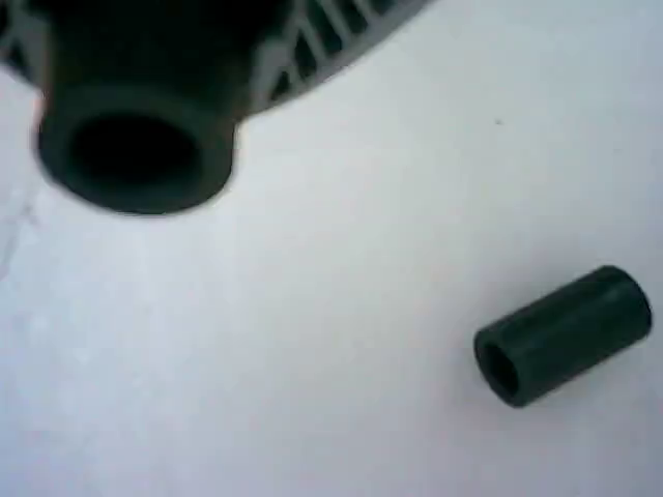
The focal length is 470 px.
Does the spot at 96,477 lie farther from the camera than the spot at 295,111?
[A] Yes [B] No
A

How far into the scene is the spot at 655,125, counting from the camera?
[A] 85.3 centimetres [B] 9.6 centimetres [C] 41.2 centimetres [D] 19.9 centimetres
D

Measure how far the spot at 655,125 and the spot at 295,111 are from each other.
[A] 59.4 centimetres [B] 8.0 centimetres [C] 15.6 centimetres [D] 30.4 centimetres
C

